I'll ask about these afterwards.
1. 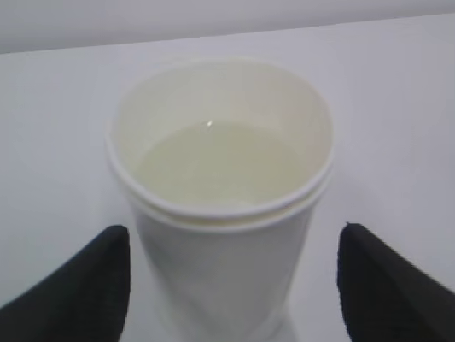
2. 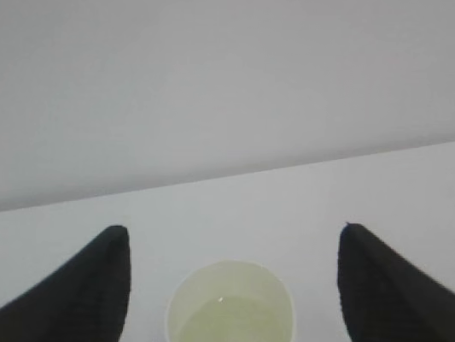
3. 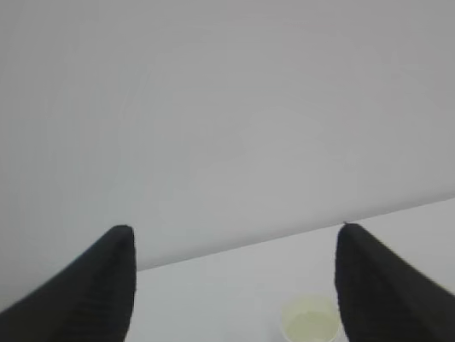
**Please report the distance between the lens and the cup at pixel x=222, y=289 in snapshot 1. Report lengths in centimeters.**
Depth: 17.1 cm.

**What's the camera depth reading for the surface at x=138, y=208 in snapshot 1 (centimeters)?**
Estimated at 20.1 cm.

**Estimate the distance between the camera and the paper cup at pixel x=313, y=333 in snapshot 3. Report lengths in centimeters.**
Depth: 54.2 cm.

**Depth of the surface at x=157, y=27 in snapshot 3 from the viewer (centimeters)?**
That's 53.7 cm.

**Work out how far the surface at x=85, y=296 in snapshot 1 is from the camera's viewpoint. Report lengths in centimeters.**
Around 8.9 cm.

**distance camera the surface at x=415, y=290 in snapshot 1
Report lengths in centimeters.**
About 8.5 cm from the camera.

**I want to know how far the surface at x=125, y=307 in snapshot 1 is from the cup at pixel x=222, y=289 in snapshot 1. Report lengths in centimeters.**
They're about 6.0 cm apart.

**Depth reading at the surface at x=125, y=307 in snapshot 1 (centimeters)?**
That's 11.7 cm.

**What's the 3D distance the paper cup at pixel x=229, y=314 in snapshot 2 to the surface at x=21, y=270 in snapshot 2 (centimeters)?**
19.3 cm

